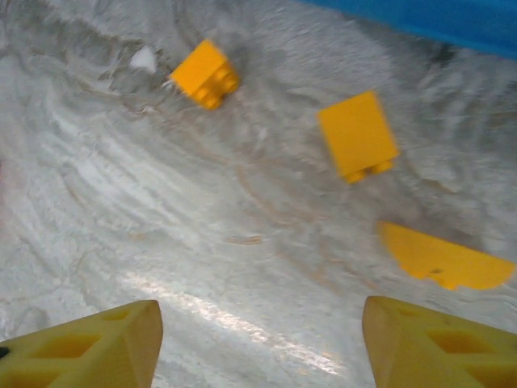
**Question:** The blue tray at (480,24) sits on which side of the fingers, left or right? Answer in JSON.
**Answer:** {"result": "right"}

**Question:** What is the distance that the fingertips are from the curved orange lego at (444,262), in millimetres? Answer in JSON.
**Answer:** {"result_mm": 112}

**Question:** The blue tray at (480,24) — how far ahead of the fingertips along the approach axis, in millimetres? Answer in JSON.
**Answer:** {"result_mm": 105}

